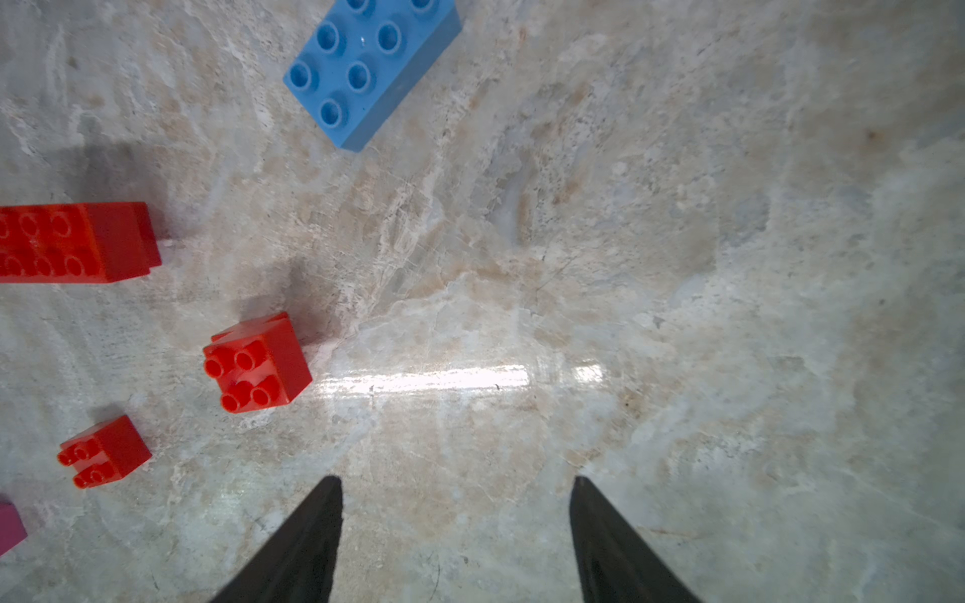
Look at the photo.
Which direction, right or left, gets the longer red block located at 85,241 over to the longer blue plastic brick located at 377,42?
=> right
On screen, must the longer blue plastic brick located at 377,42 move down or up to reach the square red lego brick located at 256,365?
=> down
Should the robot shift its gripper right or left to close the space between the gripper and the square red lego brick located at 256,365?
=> left
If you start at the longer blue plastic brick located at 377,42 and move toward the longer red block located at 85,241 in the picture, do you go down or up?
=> down
